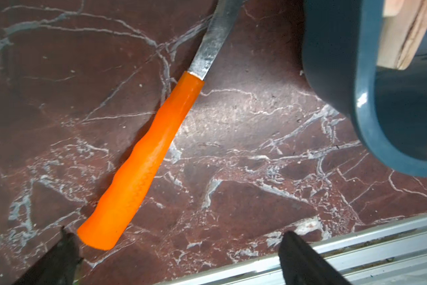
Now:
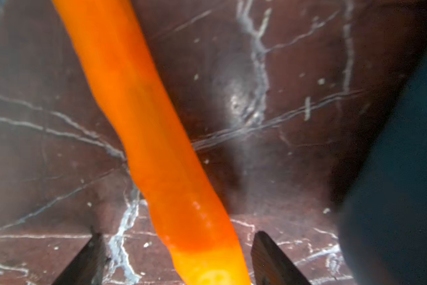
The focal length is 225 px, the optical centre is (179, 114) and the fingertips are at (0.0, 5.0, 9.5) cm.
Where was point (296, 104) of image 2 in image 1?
out of view
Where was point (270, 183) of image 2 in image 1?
[251, 52]
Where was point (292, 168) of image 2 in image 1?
[263, 37]
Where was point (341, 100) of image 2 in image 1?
out of view
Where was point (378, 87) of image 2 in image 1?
out of view
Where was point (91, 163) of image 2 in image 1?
[138, 52]
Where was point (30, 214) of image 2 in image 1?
[108, 97]
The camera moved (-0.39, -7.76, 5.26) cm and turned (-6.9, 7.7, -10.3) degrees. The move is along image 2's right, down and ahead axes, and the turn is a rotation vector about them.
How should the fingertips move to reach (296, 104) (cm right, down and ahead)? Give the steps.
Match in image 1: out of view, so can't triangulate
Depth ≈ 8.1 cm
Right of the camera = (x − centre x) × depth / focal length = (296 − 179) × 8.1 / 225 = 4.2 cm
Down from the camera = (y − centre y) × depth / focal length = (104 − 114) × 8.1 / 225 = -0.4 cm
From the fingertips = (right, down, depth) − fingertips = (4.2, -0.4, 8.1) − (0.0, 5.0, 9.5) = (4.2, -5.4, -1.4) cm
Between the fingers? no
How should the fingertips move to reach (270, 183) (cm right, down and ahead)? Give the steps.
Match in image 1: (251, 52)
Lens distortion: small
Without the rotation = (251, 52) rotated by (6.9, -7.7, 10.3) degrees = (233, 36)
Parallax in y = 36 − 183 = -147 px
Pixels from centre = 36 − 114 = -78 px
Depth = (focal length × move down − pixels from centre × move ahead) / parallax = (225 × (-7.76) − (-78) × 5.26) / (-147) = (-1746 − (-410.28)) / (-147) = -1335.72 / (-147) = 9.1 cm
Right of the camera ≈ 3.7 cm
Down from the camera ≈ 2.6 cm
From the fingertips = (right, down, depth) − fingertips = (3.7, 2.6, 9.1) − (0.0, 5.0, 9.5) = (3.7, -2.4, -0.4) cm
Between the fingers? no
